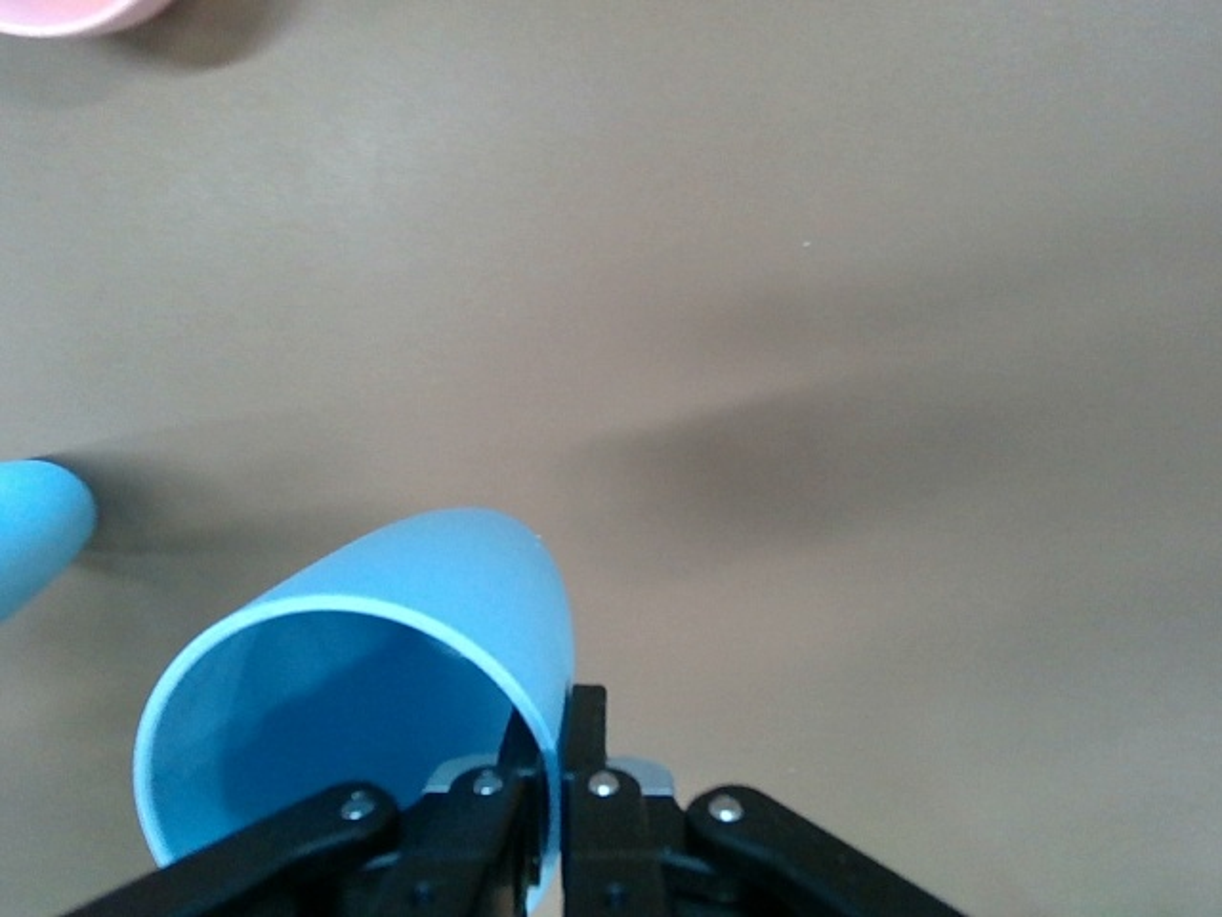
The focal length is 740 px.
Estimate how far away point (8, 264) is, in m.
0.355
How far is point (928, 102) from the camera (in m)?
0.333
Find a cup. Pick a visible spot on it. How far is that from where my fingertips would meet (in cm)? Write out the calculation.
Where the fingertips would meet: pixel (567, 730), depth ≈ 16.4 cm
Cup: pixel (388, 663), depth ≈ 21.3 cm
Forward = object depth - fingertip depth = 21.3 - 16.4 = 4.9 cm
Right of the fingertips ≈ -5.5 cm
Down from the fingertips ≈ -0.1 cm
Total distance = sqrt(forward^2 + right^2 + down^2) = sqrt(4.9^2 + (-5.5)^2 + (-0.1)^2) = 7.4 cm
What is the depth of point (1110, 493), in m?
0.396
